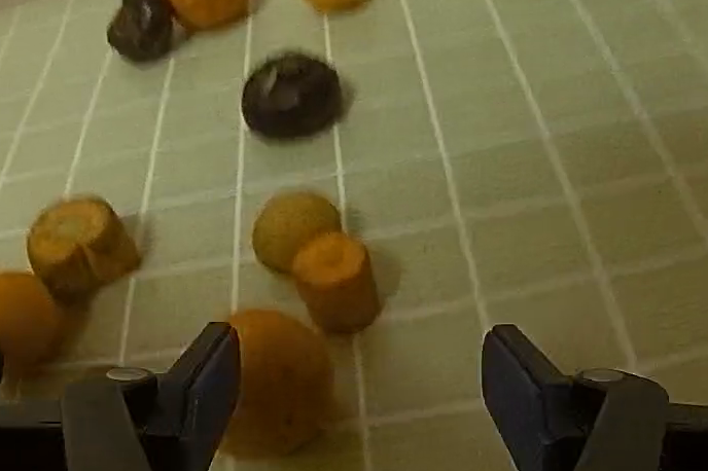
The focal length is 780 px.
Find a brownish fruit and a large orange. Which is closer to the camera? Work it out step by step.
Brownish fruit: at (295, 228), depth ≈ 23.9 cm
Large orange: at (280, 393), depth ≈ 18.8 cm
Comparison: 18.8 < 23.9
Answer: large orange
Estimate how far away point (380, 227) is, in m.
0.262
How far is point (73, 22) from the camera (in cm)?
42.2
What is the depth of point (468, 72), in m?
0.317
